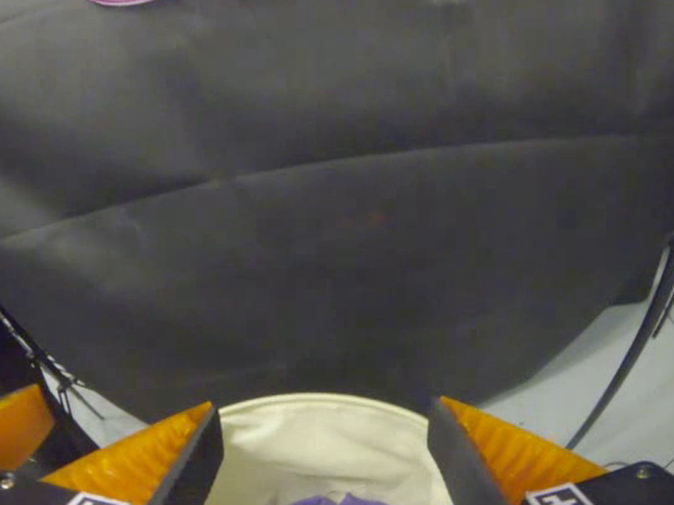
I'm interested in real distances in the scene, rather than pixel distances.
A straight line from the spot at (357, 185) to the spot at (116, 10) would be 41.3 centimeters long.
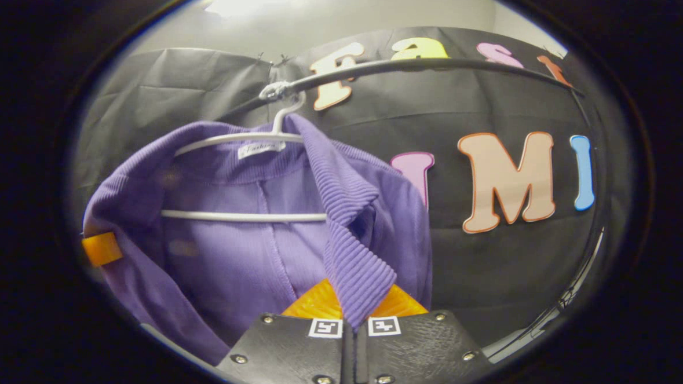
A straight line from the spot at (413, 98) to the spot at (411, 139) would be 17.2 centimeters long.
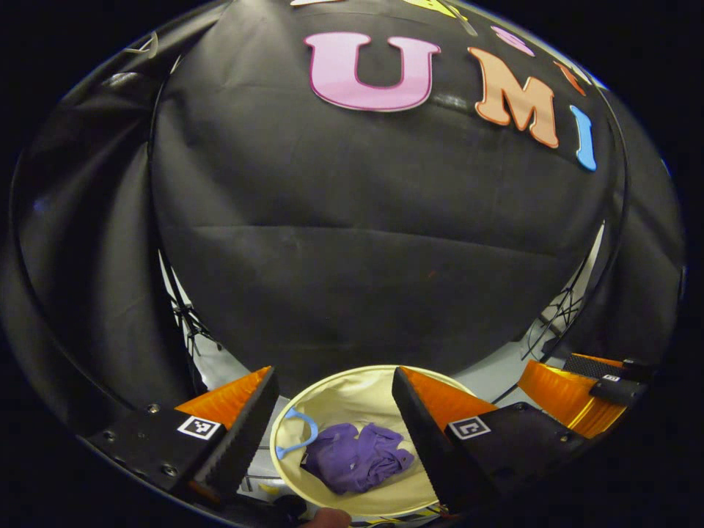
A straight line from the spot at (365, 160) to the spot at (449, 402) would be 44.2 centimeters long.
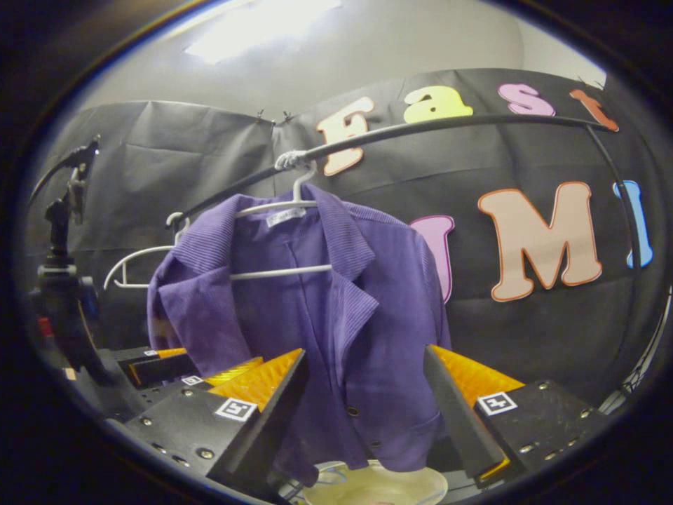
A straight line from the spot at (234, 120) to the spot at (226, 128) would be 9.9 centimeters long.
